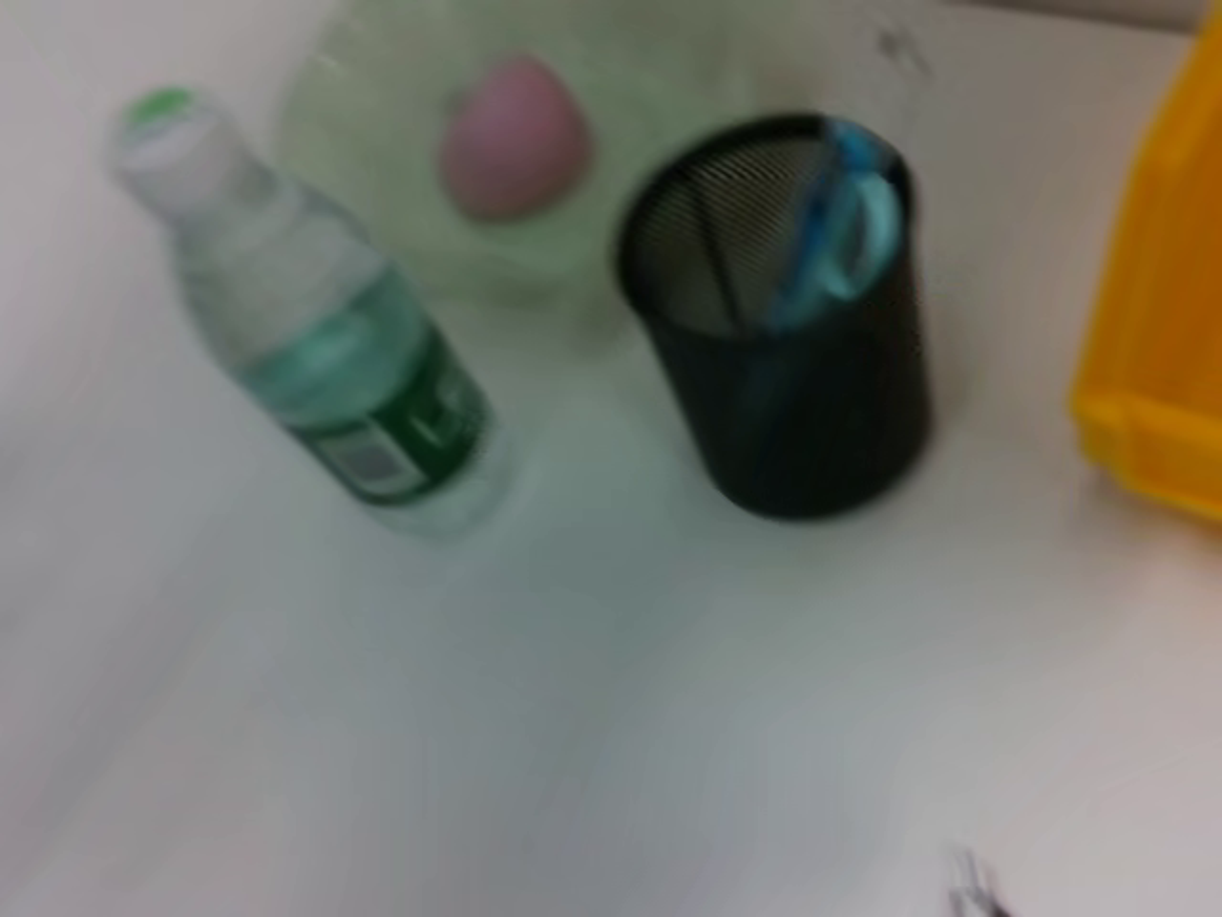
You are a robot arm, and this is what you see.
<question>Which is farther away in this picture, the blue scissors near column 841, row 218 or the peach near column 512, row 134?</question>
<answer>peach</answer>
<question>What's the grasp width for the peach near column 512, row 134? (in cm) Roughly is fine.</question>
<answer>6</answer>
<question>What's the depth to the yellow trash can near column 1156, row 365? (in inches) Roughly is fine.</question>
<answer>13</answer>
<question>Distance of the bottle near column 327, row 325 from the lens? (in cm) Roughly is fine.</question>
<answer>33</answer>
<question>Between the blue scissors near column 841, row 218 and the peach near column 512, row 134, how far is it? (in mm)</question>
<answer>181</answer>
